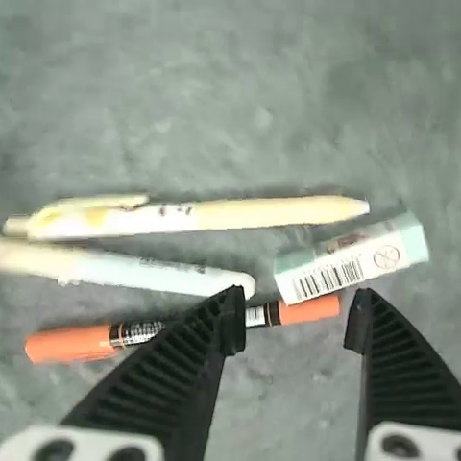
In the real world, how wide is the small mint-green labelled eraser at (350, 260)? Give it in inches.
0.8 in
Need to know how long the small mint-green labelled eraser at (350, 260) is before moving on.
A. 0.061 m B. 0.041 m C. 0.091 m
A. 0.061 m
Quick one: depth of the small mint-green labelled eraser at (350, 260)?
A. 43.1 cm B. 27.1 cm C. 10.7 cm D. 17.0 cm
D. 17.0 cm
